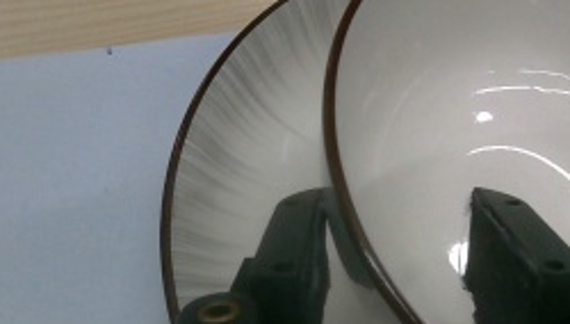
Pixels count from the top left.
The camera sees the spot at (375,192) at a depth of 14 cm.
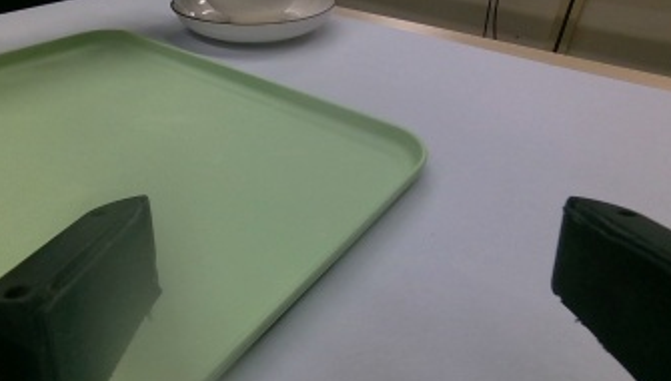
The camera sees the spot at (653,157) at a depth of 29 cm.
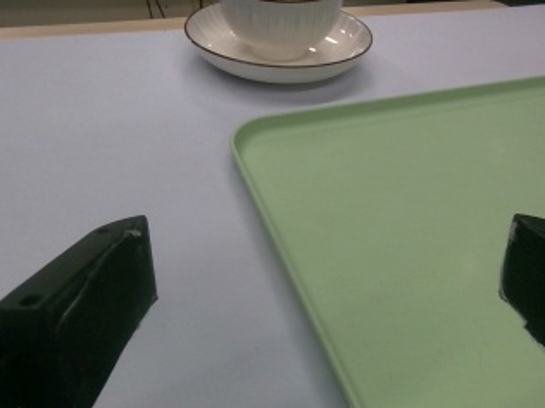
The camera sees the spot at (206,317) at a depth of 18 cm.
